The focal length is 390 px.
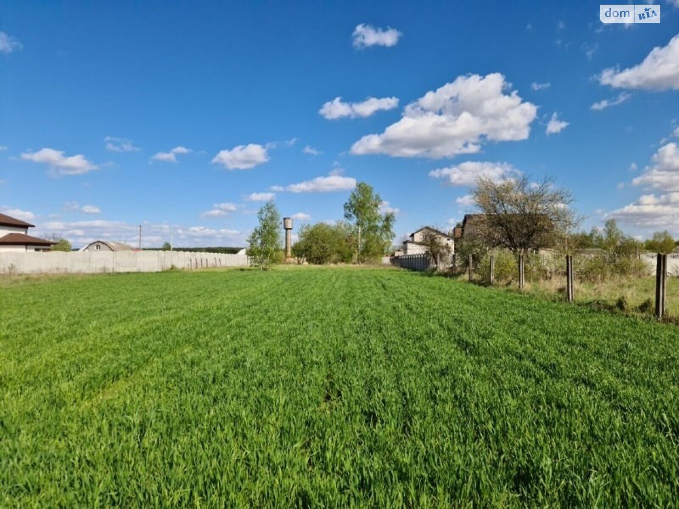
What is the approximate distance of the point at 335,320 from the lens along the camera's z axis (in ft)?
34.2

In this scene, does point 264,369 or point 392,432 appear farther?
point 264,369

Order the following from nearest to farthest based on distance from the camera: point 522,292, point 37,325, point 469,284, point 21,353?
point 21,353
point 37,325
point 522,292
point 469,284

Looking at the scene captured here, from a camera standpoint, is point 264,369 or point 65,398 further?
point 264,369

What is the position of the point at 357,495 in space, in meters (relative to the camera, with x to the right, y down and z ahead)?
(0.12, 1.57, 2.52)

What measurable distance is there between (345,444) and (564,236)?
102ft

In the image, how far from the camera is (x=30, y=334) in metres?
8.69

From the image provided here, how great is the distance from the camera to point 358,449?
3.10 m

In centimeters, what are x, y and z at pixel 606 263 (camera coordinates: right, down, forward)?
(1441, 49, 2094)

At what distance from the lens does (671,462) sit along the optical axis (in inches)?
112

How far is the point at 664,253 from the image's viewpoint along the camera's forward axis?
9820 millimetres

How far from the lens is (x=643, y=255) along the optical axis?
30.2 meters

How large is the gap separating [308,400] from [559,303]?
11968 mm

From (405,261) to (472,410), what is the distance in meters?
62.8

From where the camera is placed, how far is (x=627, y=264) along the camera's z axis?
72.9 feet

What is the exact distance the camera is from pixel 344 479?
2721 millimetres

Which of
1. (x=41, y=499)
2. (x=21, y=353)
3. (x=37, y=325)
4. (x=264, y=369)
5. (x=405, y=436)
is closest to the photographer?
(x=41, y=499)

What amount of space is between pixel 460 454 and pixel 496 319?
25.1ft

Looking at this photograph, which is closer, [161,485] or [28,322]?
[161,485]

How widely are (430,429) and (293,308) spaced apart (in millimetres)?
9745

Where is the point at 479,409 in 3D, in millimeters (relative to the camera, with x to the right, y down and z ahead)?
(1414, 1568, 3924)

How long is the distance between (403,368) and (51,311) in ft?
40.3

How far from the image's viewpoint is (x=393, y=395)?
4.36 m
